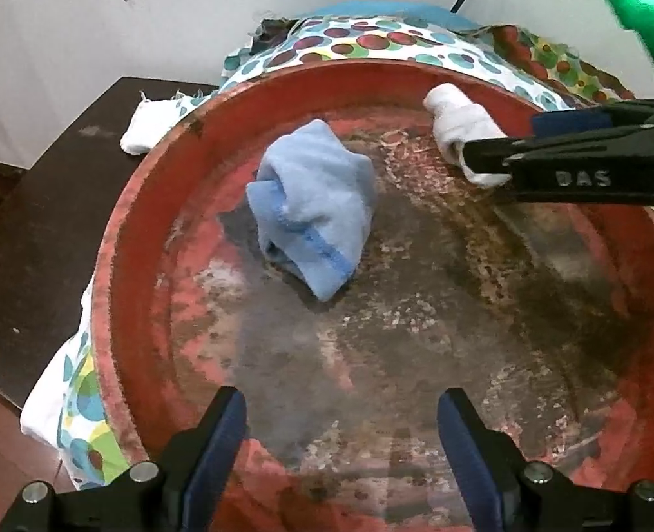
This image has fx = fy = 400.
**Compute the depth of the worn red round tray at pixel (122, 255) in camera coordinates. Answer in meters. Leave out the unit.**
0.154

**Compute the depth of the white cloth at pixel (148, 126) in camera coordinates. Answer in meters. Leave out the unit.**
0.462

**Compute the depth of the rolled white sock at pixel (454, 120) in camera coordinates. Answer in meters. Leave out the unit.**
0.220

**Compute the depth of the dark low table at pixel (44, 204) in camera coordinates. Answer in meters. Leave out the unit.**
0.393

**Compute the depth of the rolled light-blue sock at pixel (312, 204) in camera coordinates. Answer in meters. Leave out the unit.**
0.160

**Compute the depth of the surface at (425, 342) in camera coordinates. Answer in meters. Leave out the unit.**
0.179

